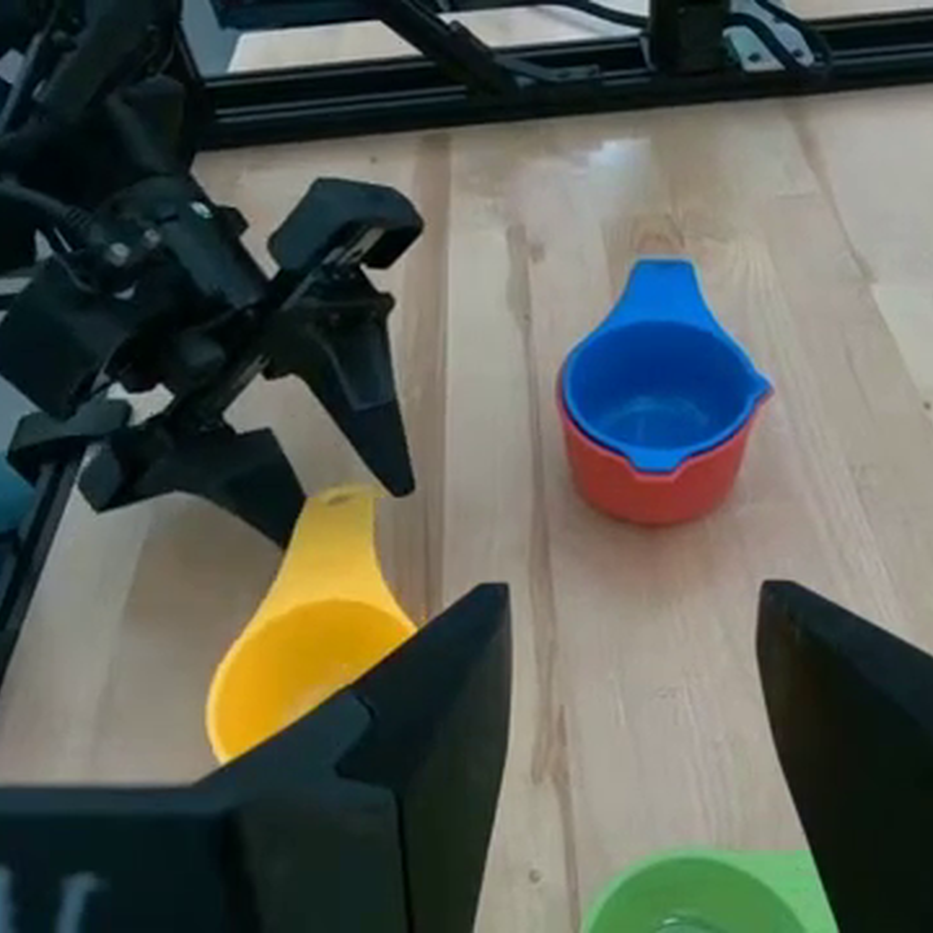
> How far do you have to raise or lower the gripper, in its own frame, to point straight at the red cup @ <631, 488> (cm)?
7.2 cm down
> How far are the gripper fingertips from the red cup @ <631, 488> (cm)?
roughly 23.7 cm
